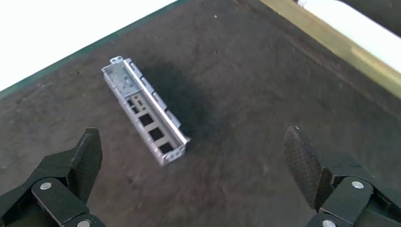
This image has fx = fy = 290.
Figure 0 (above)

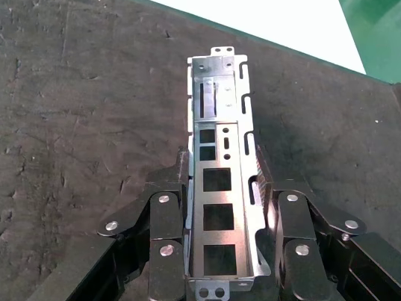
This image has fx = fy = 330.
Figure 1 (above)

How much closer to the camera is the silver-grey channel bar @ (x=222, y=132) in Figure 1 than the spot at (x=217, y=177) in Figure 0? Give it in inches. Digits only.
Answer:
5.1
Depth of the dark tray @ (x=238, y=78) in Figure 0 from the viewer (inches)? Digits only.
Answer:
14.9
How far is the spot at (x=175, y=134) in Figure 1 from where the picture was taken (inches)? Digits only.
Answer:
7.8
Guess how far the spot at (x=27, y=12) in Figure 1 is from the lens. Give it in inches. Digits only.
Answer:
7.1
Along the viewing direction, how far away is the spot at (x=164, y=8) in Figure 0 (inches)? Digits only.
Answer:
16.2
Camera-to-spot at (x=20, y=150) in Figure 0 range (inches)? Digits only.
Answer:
11.2
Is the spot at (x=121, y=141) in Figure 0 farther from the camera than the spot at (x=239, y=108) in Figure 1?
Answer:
Yes
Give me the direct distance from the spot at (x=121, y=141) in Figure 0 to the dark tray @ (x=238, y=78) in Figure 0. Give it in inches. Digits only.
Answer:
6.6
